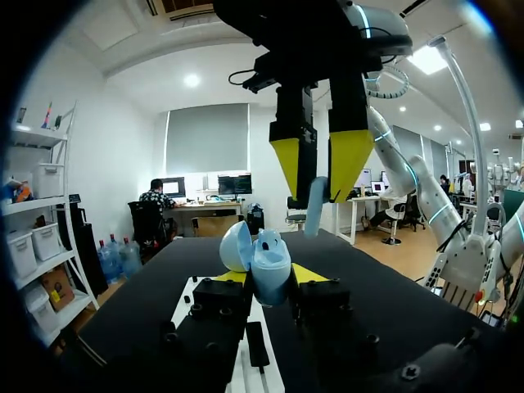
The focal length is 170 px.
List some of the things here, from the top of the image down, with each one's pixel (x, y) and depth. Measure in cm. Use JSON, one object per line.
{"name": "gray window blind", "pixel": [212, 138], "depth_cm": 279.0}
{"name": "gray window blind", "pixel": [409, 143], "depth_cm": 318.7}
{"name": "computer monitor", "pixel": [364, 179], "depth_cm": 271.8}
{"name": "computer monitor", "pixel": [241, 184], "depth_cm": 274.1}
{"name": "computer monitor", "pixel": [173, 187], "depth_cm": 251.7}
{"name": "white desk", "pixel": [354, 201], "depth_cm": 232.5}
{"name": "black office chair", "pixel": [399, 208], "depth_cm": 197.6}
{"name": "black office chair", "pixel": [147, 219], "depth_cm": 164.5}

